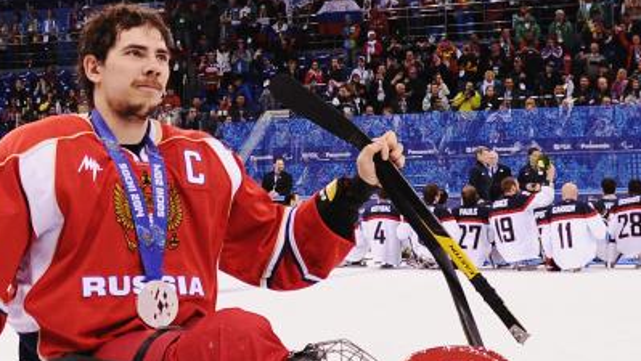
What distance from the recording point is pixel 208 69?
21231 mm

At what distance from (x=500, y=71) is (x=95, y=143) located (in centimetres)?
1548

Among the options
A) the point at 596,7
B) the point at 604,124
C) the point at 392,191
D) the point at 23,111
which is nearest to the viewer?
the point at 392,191

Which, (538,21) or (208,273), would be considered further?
(538,21)

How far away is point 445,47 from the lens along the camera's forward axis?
61.3 ft

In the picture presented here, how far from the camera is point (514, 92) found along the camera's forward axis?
16.6 meters

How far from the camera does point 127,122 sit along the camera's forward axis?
8.54 feet

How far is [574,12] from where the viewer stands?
746 inches

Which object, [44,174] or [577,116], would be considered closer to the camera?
[44,174]

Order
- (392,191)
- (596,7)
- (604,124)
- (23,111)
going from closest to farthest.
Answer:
(392,191) → (604,124) → (596,7) → (23,111)

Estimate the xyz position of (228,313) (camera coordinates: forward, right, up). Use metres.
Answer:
(2.24, -0.17, -0.25)

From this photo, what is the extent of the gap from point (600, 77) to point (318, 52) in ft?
22.4

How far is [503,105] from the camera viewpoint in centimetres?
1520

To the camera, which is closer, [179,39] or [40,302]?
[40,302]

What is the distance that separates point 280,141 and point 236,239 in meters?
12.2

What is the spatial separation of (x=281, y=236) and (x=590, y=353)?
3.01m

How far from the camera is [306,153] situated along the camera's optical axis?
1464 cm

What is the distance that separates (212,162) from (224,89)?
18.2 m

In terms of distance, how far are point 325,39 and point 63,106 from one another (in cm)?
475

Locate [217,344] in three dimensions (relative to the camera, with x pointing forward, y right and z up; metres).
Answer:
(2.19, -0.19, -0.30)

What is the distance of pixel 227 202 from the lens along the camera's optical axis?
2676mm

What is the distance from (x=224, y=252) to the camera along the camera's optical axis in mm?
2830

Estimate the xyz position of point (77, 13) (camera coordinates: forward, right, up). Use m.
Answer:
(24.68, -4.90, 3.38)
